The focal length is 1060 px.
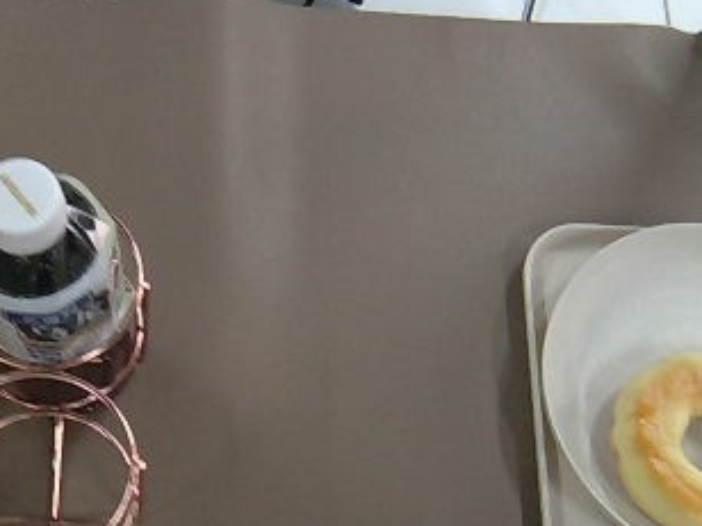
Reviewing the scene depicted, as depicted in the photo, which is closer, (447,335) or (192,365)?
(192,365)

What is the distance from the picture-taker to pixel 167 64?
65.3cm

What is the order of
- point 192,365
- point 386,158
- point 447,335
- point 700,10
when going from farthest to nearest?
1. point 700,10
2. point 386,158
3. point 447,335
4. point 192,365

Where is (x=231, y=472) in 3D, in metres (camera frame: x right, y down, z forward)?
(-0.063, 0.111, 0.552)

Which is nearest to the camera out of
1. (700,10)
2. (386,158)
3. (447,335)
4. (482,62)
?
(447,335)

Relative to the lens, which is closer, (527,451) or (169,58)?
(527,451)

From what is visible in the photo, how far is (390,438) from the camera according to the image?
0.579 metres

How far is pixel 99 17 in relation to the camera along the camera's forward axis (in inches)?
25.92

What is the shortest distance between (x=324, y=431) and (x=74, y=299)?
217 millimetres

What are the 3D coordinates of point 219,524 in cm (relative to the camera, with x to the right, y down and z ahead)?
(-6.7, 13.6, 53.9)

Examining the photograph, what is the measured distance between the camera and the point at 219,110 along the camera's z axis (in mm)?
647

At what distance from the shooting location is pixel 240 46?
66.9 centimetres

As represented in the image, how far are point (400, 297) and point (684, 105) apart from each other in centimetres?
23.9

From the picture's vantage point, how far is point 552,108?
27.42 inches

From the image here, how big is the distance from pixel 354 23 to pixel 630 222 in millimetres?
210

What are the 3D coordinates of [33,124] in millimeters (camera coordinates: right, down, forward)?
(-187, -83, 618)

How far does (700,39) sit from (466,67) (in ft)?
0.529

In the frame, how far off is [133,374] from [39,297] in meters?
0.187

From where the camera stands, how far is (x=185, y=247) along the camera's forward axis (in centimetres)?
60.3

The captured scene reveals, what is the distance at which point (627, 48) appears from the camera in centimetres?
72.8

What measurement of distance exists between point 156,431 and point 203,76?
228 millimetres

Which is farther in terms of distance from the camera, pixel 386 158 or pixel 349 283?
pixel 386 158

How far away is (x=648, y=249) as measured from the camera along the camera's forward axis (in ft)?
2.091
